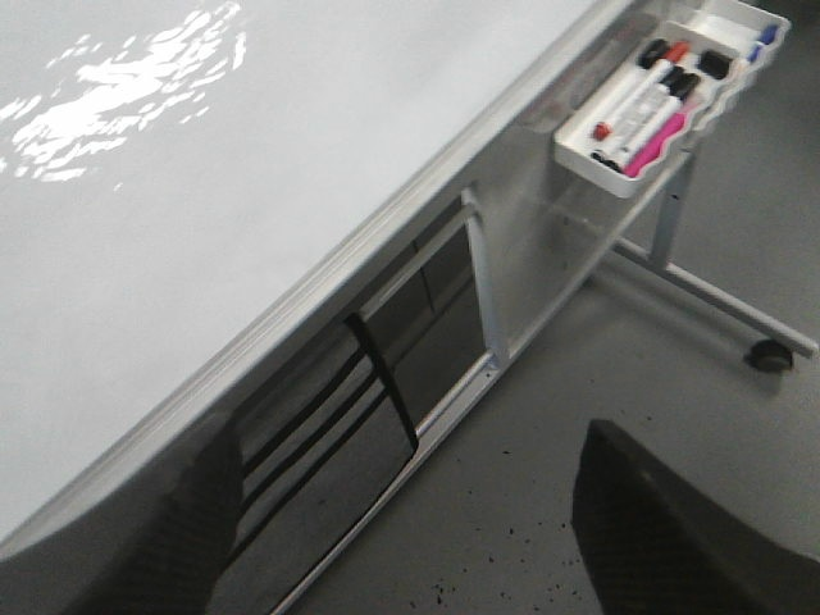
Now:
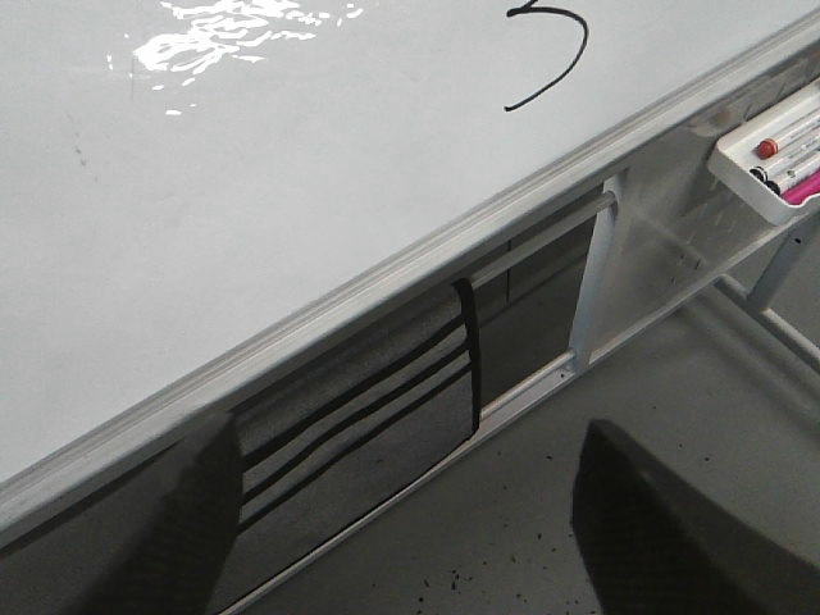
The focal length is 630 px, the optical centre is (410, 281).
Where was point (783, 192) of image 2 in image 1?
[623, 168]
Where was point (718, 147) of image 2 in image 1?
[556, 140]
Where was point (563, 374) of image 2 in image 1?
[488, 374]
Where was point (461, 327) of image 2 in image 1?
[364, 358]
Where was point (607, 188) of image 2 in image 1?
[467, 199]
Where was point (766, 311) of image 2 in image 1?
[669, 267]
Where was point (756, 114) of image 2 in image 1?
[583, 102]
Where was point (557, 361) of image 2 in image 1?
[479, 363]
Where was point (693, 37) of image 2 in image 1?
[491, 60]
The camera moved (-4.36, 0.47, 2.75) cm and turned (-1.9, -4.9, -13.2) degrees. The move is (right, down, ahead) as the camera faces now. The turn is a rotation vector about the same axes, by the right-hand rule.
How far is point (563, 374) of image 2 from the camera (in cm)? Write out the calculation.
Match in image 1: (488, 374)
Lens distortion: small
Corrected for the turn = (488, 374) rotated by (1.9, 4.9, 13.2) degrees = (521, 376)
Disparity in x = 521 - 563 = -42 px
Pixels from centre = 521 - 410 = 111 px
Depth = (focal length · move right - pixels from centre · move ahead) / disparity = (630 · (-4.36) - 111 · 2.75) / (-42) = (-2746.8 - 305.25) / (-42) = -3052.05 / (-42) = 72.7 cm
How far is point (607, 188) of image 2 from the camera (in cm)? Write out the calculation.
Match in image 1: (467, 199)
Lens distortion: small
Corrected for the turn = (467, 199) rotated by (1.9, 4.9, 13.2) degrees = (542, 198)
Disparity in x = 542 - 607 = -65 px
Pixels from centre = 542 - 410 = 132 px
Depth = (focal length · move right - pixels from centre · move ahead) / disparity = (630 · (-4.36) - 132 · 2.75) / (-65) = (-2746.8 - 363) / (-65) = -3109.8 / (-65) = 47.8 cm
